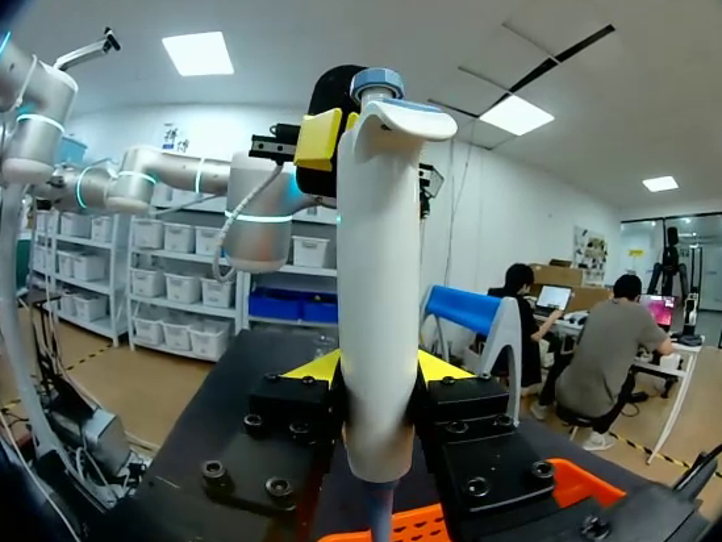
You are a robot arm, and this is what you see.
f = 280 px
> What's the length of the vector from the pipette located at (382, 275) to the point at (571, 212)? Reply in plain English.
About 4.81 m apart.
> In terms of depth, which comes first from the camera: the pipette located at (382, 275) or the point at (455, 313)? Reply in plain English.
Pretty sure it's the pipette located at (382, 275).
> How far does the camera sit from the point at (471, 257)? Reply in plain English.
Maybe 3.05 m.
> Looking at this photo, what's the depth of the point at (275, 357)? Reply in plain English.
The depth is 0.79 m.
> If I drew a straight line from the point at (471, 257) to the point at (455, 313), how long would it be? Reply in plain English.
Around 2.74 m.
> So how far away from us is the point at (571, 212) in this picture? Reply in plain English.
I'd estimate 3.43 m.
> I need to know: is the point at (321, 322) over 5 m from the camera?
No
